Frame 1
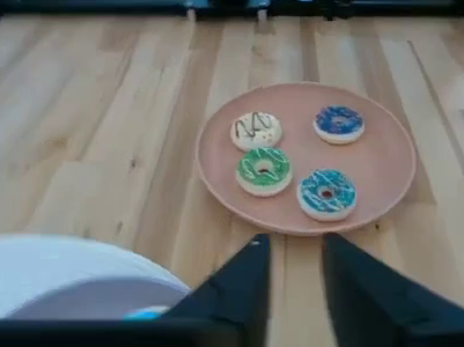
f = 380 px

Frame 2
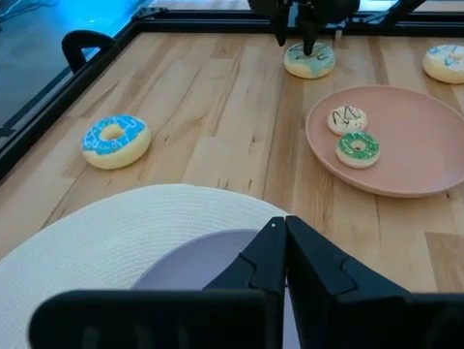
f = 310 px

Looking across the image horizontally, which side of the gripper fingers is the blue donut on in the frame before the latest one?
right
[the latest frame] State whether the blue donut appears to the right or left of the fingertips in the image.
left
